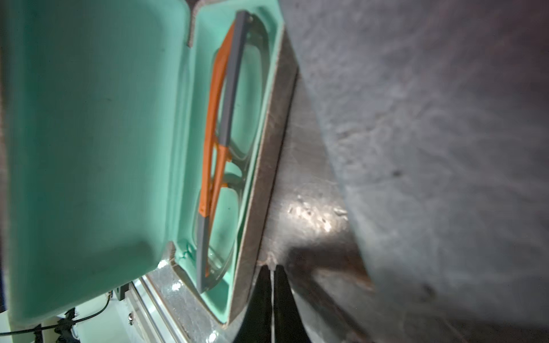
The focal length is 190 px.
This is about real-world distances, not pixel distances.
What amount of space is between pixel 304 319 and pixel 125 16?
16.5cm

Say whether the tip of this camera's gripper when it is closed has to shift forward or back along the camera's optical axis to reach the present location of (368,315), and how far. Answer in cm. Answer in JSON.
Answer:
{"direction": "back", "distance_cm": 1.7}

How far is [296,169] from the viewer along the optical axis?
0.093 m

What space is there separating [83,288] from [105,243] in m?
0.023

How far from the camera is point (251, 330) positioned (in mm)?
61

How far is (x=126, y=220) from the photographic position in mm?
117

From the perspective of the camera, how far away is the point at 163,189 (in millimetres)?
128

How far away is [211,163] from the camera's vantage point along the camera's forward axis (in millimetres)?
90

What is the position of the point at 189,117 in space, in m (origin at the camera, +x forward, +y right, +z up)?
(0.114, -0.048, 0.028)

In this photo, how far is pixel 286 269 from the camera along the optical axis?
0.102m

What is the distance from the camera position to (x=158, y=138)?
0.118m

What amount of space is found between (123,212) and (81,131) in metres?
0.047

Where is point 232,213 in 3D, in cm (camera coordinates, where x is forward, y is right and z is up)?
(11.6, -2.3, -2.5)

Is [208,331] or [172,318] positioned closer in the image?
[208,331]

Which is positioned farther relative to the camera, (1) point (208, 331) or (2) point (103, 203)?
(1) point (208, 331)

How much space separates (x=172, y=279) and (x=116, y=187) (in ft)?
0.382

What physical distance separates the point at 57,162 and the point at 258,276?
0.104 m

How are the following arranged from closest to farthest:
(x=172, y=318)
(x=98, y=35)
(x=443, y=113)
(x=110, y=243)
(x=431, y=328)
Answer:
(x=443, y=113)
(x=431, y=328)
(x=98, y=35)
(x=110, y=243)
(x=172, y=318)

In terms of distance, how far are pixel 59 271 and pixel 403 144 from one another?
0.511ft

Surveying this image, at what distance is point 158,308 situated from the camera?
0.687ft

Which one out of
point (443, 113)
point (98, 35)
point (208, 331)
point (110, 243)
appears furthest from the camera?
point (208, 331)

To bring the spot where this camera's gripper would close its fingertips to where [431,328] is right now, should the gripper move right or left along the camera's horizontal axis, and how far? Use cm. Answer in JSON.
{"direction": "right", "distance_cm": 5.5}

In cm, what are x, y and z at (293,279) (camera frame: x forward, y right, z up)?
(9.9, 1.2, -5.3)

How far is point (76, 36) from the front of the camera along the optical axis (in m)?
0.082

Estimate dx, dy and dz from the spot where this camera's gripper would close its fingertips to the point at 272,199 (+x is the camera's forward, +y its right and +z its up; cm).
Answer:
(0.8, 0.0, 3.5)

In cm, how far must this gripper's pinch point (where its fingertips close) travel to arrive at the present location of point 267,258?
1.5
